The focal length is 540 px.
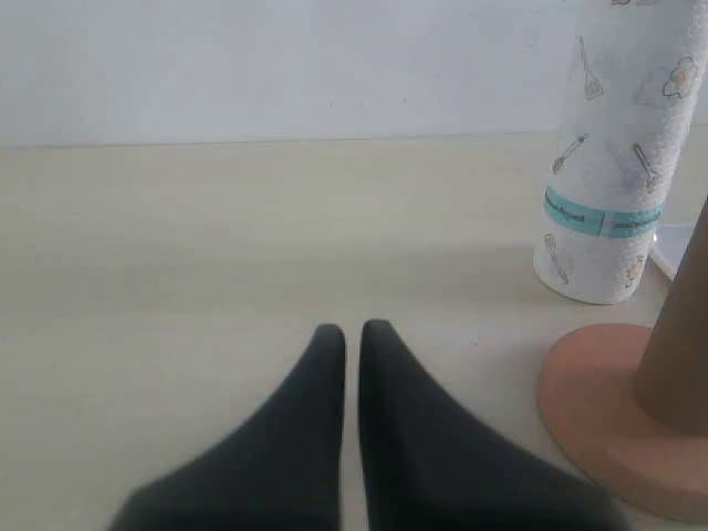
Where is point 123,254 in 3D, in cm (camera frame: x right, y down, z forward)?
(-19.6, 1.2, 46.9)

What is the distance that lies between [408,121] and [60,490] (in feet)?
1.723

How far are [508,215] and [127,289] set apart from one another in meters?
0.347

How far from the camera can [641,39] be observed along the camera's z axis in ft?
1.041

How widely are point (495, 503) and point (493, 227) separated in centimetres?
47.2

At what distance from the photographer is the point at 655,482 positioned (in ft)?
0.881

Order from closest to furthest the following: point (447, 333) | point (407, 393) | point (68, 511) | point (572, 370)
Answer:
point (407, 393) < point (68, 511) < point (572, 370) < point (447, 333)

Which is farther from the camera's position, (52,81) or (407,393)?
(52,81)

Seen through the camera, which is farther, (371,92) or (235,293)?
(371,92)

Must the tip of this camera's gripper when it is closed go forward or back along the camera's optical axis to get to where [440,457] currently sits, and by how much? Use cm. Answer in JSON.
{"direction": "back", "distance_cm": 5.5}

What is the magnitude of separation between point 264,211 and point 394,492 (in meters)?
0.477

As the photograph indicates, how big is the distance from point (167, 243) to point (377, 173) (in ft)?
0.788

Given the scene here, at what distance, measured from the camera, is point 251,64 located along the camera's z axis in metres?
0.618

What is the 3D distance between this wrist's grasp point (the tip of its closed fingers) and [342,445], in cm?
21.1

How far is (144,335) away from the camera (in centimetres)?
38.5

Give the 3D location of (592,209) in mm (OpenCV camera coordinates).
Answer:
(166, -22, 380)

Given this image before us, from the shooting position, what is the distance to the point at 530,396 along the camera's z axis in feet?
1.112

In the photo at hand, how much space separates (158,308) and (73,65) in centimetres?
34.9

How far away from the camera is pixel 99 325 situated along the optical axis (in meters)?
0.394

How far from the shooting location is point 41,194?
1.836 ft

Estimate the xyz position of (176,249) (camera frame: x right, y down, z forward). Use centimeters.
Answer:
(-15.3, 0.8, 47.7)

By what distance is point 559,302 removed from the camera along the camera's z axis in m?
0.416

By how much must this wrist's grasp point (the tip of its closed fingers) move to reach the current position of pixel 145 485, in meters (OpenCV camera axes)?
(-0.110, 0.097, 0.170)

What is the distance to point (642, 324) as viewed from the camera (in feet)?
1.295

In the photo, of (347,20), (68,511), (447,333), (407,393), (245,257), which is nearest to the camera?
(407,393)

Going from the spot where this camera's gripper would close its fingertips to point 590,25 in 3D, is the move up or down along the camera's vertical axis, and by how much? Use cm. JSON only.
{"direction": "up", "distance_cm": 16.4}

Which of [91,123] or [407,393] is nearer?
[407,393]
